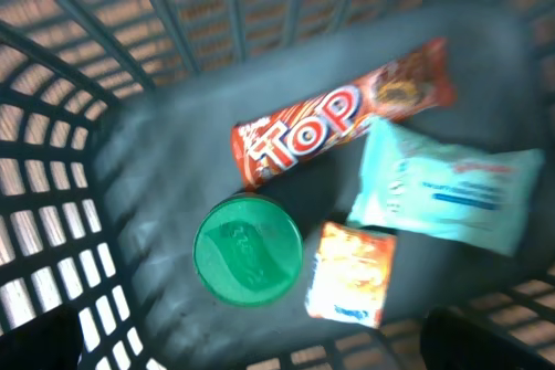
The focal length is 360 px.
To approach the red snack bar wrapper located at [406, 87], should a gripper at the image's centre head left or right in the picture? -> Right.
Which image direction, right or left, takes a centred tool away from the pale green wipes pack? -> Left.
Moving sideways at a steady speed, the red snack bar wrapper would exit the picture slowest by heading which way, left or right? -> Left.
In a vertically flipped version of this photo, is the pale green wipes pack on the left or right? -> Right.
